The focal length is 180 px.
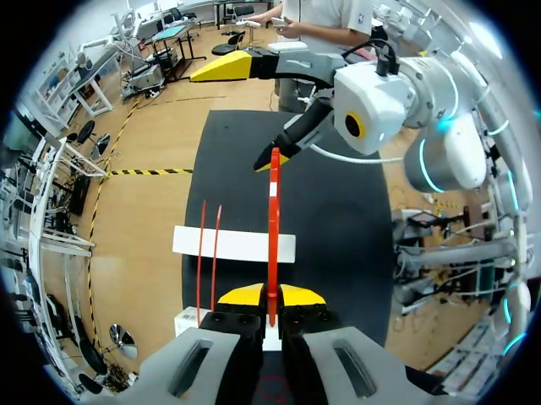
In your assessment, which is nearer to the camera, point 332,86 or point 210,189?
point 332,86

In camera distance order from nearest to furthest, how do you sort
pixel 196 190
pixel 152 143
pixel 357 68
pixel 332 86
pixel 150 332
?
1. pixel 357 68
2. pixel 332 86
3. pixel 196 190
4. pixel 150 332
5. pixel 152 143

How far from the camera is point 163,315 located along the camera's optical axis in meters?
1.005

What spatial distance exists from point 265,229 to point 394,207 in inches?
60.99

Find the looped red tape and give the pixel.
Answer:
(272, 229)

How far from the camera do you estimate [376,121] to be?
0.112 m

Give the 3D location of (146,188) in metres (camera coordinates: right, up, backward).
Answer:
(-1.093, 0.172, -1.243)

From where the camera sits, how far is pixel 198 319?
324mm

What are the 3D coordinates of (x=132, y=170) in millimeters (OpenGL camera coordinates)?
(-1339, 365, -1265)

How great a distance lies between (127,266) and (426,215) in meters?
2.453

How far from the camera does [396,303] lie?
93.3cm

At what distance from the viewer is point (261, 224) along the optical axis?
502 millimetres

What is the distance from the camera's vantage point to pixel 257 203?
0.517 meters

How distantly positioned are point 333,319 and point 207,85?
2279 millimetres

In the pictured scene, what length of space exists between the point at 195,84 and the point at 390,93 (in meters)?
2.278

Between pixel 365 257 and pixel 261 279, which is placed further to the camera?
pixel 365 257

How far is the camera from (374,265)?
506 mm

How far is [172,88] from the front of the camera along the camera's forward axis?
156.5 centimetres
